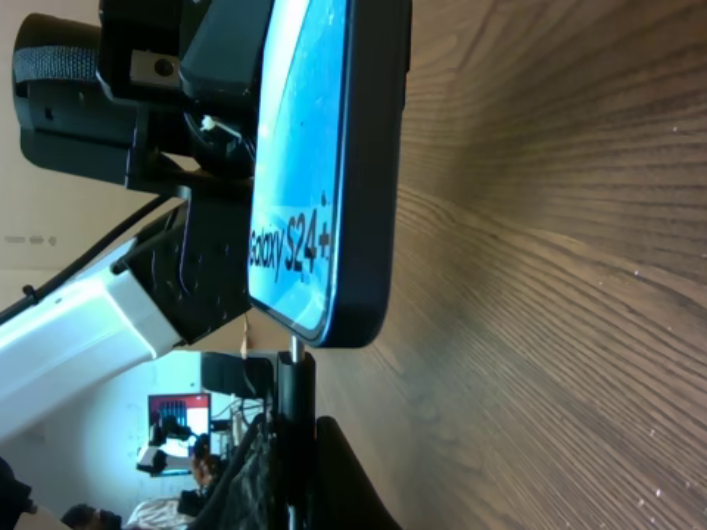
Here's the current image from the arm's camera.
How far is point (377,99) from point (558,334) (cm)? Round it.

About 23 cm

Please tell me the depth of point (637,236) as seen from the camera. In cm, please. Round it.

About 21 cm

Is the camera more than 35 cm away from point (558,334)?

No

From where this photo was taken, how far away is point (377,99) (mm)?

About 55 mm

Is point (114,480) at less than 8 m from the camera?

Yes

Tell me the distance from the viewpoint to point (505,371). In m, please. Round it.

About 0.30 m

